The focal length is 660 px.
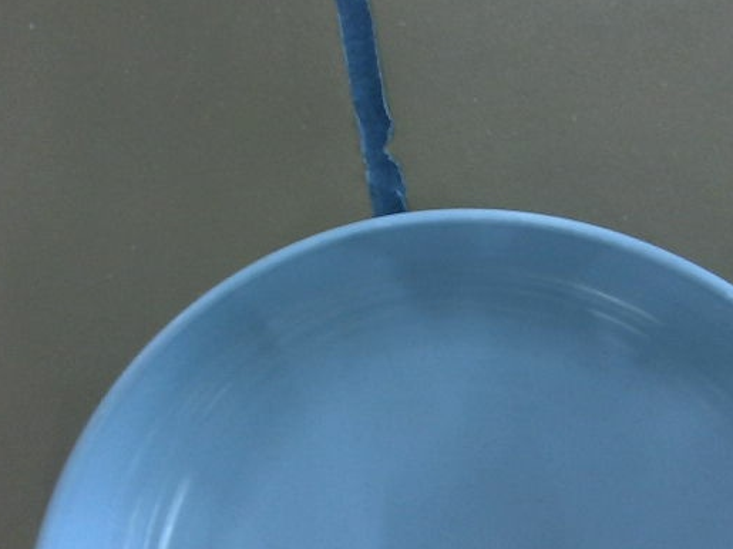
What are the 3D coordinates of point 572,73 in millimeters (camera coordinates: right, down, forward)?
(54, -52, 167)

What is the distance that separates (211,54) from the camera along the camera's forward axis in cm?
18.8

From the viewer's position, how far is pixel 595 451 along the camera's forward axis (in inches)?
6.05

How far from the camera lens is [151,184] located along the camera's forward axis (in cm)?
18.9

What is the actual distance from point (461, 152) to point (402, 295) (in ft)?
0.140

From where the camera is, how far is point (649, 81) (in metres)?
0.163

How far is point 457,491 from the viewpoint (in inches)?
6.27

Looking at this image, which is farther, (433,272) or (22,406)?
(22,406)

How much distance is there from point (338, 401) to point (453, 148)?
0.072 m

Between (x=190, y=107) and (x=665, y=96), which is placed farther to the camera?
(x=190, y=107)

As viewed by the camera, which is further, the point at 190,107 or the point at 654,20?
the point at 190,107

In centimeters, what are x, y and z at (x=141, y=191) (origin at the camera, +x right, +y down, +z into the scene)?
(-6.4, -2.4, 18.9)

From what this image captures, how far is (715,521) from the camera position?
147 mm

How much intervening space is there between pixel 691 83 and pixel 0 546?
8.74 inches

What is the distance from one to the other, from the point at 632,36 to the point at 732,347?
0.271 feet

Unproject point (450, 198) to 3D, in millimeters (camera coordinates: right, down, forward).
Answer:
(22, -20, 171)

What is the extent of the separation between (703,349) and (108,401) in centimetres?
13.4

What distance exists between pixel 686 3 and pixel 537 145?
0.173 ft

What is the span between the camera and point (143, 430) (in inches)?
6.32

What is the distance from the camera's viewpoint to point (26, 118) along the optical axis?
198mm

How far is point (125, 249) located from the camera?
18.8cm
